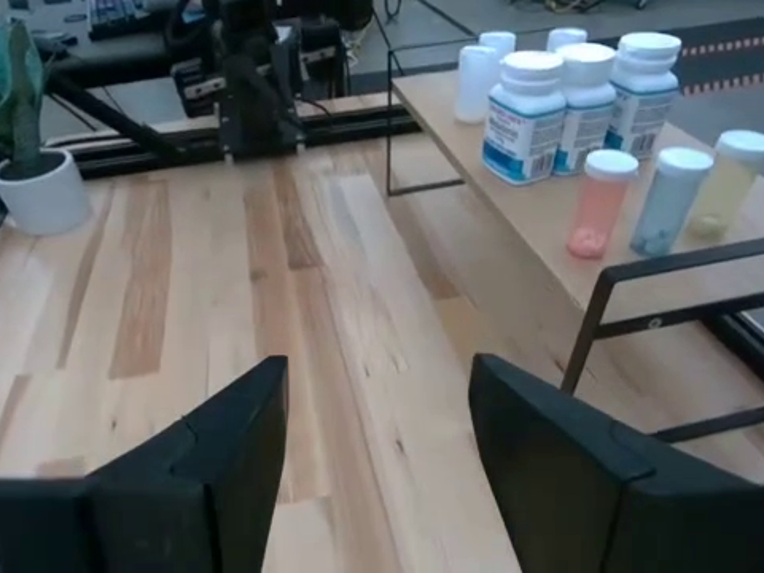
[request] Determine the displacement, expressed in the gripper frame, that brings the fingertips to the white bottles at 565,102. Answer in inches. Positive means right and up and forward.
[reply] [+6.1, +2.0, +11.7]
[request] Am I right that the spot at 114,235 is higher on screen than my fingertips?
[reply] yes
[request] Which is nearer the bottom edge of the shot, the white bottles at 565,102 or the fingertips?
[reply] the fingertips
